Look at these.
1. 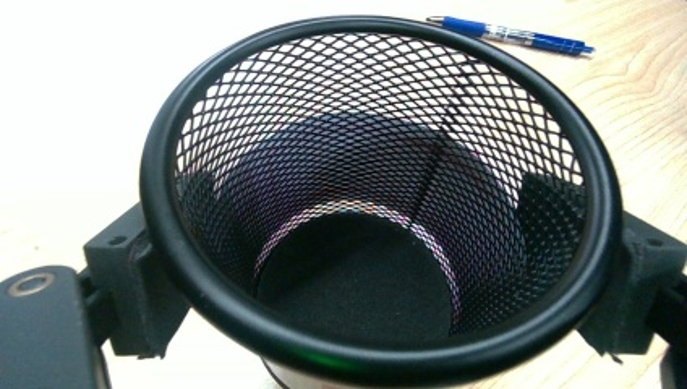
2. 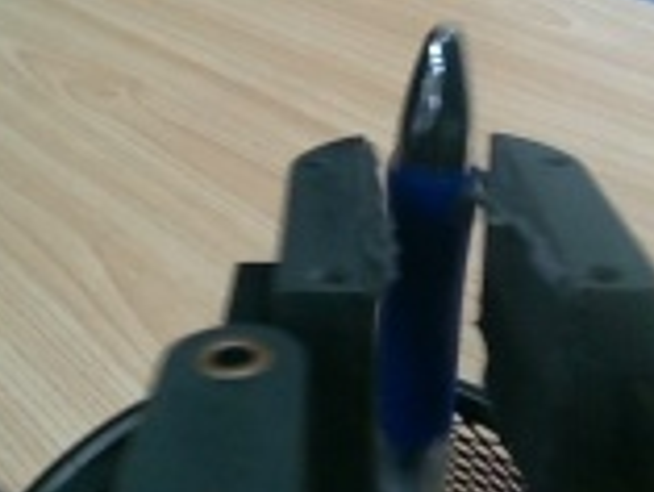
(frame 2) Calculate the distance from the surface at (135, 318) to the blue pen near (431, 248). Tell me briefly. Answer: About 8 inches.
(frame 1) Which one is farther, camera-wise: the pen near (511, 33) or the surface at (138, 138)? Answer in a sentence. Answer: The pen near (511, 33) lies farther out.
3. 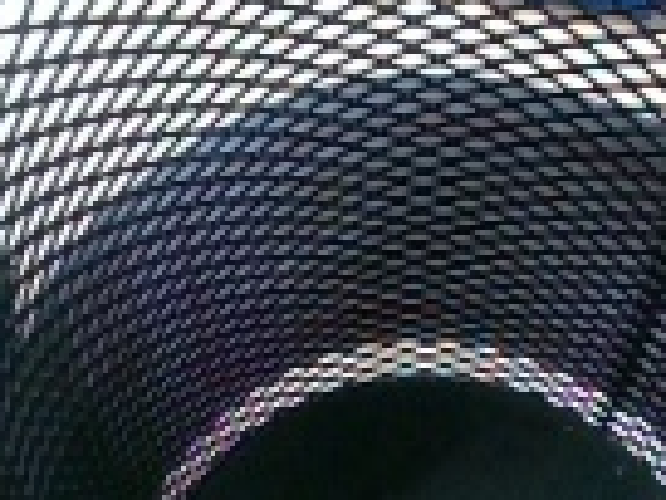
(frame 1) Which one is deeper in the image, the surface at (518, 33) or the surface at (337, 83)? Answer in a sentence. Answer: I'd go with the surface at (518, 33).
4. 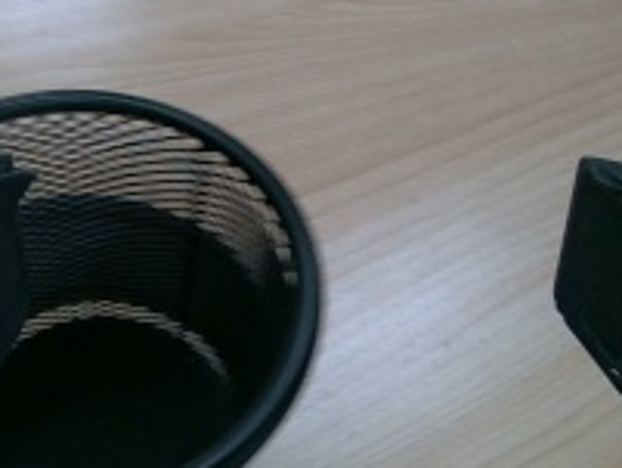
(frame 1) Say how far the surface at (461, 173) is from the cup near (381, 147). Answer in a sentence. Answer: My estimate is 1 inch.
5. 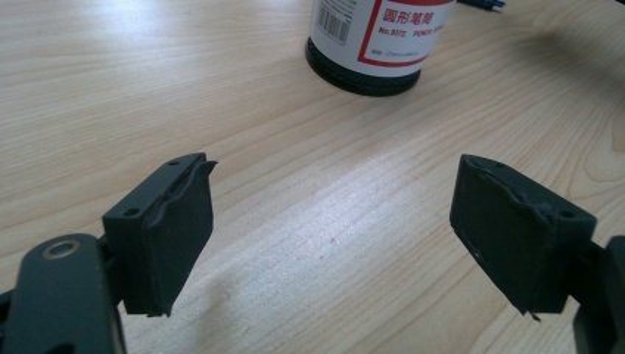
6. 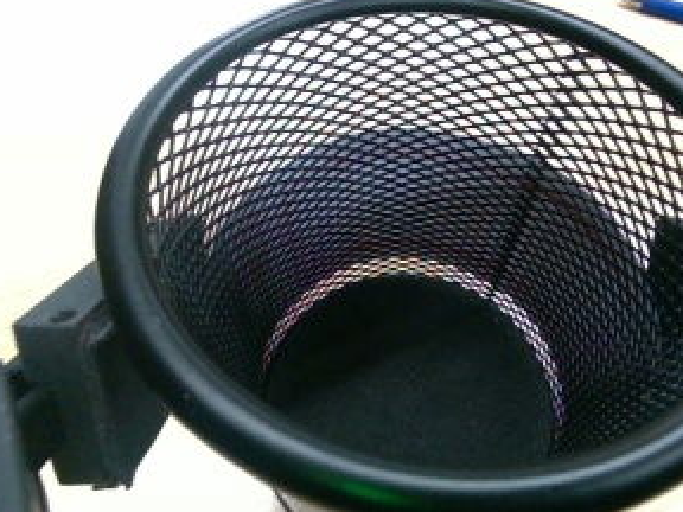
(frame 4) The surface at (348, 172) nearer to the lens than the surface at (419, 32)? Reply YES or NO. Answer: YES.
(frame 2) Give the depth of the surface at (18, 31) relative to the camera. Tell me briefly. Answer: Somewhere near 17 inches.
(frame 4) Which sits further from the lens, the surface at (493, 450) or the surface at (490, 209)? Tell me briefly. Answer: Looks like the surface at (490, 209).
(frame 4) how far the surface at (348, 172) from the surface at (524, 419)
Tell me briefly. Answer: About 4 inches apart.
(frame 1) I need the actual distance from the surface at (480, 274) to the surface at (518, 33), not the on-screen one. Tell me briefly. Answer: 11 inches or so.
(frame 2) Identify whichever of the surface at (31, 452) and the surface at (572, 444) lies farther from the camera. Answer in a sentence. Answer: That's the surface at (31, 452).
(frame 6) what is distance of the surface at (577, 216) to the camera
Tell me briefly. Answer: Approximately 4 inches.
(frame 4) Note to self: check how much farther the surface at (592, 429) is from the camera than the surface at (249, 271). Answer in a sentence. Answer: The surface at (592, 429) sits 3 inches further back.
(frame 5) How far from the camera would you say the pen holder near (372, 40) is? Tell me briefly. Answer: Somewhere near 7 inches.
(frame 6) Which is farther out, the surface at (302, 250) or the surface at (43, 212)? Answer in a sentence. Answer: The surface at (43, 212) is further.
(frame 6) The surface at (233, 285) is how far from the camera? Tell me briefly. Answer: Around 5 inches.
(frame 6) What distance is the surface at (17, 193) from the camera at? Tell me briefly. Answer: Roughly 9 inches from the viewpoint.
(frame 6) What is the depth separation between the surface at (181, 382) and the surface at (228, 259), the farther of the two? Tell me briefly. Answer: Approximately 2 inches.
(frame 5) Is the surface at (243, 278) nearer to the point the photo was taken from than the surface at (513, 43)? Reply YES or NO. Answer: YES.
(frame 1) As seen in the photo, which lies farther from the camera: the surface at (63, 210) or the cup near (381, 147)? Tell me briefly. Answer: Looks like the surface at (63, 210).
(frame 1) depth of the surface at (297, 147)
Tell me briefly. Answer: Roughly 5 inches from the viewpoint.
